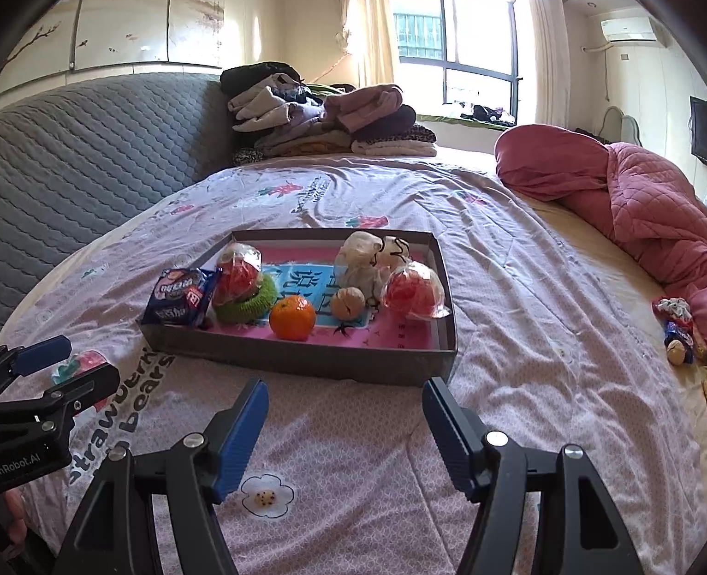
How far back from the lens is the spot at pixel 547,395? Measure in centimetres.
17.7 centimetres, roughly.
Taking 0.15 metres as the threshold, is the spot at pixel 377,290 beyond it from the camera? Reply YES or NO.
YES
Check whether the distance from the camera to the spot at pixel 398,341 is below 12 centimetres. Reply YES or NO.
NO
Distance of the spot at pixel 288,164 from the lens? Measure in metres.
Somewhere near 0.902 metres.
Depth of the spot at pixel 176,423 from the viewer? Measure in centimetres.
Its depth is about 16.7 centimetres.
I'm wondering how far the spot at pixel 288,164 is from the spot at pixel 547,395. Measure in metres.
The distance is about 0.968 metres.
